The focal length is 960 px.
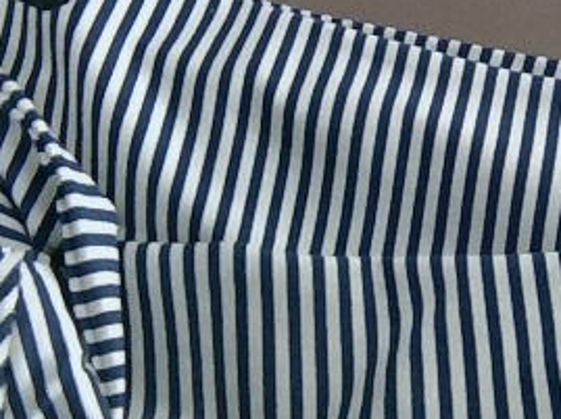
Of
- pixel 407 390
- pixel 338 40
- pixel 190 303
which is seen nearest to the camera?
pixel 407 390

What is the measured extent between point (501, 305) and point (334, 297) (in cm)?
4.1

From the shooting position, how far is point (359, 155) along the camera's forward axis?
0.251m

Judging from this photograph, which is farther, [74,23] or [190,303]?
[74,23]

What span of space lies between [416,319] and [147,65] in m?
0.101

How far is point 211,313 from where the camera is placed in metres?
0.240

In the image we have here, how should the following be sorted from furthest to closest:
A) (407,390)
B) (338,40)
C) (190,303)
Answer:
(338,40)
(190,303)
(407,390)

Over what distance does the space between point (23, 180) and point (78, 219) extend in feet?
0.063

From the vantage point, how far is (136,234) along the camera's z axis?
0.842 ft

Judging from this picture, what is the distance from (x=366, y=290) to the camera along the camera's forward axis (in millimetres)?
241

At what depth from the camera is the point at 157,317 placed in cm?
24.5

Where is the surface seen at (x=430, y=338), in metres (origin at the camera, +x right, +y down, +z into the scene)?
(0.036, 0.031, 0.227)

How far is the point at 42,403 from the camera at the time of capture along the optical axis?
8.93 inches

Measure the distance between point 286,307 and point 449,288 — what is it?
40mm

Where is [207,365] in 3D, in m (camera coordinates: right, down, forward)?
(-0.017, 0.038, 0.239)

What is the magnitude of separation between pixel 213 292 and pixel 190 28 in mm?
80

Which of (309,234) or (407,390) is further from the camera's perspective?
(309,234)

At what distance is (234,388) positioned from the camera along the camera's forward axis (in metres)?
0.235

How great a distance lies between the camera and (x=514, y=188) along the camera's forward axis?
23.8 centimetres

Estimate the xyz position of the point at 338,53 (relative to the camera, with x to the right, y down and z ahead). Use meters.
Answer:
(0.016, -0.043, 0.267)

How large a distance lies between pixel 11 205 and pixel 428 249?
0.106 m

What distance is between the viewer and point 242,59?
0.877ft

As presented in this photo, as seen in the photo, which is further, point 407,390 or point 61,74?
point 61,74
